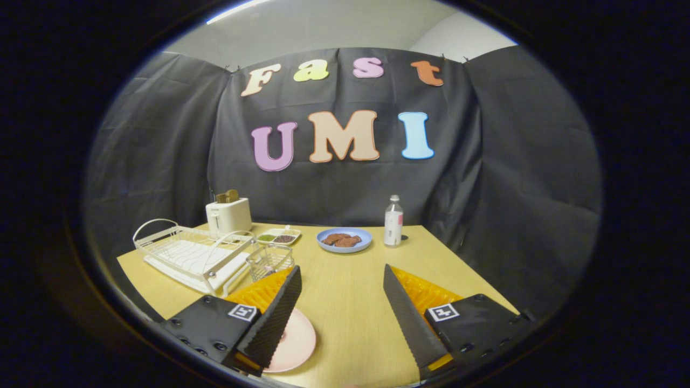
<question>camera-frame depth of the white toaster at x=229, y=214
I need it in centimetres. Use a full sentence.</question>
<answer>The white toaster at x=229, y=214 lies at roughly 53.0cm from the camera.</answer>
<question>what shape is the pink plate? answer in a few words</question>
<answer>round, like a circle</answer>
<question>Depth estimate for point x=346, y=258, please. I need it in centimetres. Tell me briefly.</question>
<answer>The depth of point x=346, y=258 is 49.4cm.</answer>
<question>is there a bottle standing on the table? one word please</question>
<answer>yes</answer>
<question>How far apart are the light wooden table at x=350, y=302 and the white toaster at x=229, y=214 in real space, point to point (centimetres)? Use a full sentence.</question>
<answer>The distance separating the light wooden table at x=350, y=302 and the white toaster at x=229, y=214 is roughly 52.4cm.</answer>
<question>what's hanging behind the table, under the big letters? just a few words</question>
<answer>black fabric curtains</answer>
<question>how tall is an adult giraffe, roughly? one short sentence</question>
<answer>an adult giraffe is usually about 4.5 to 5.5 meters tall.</answer>
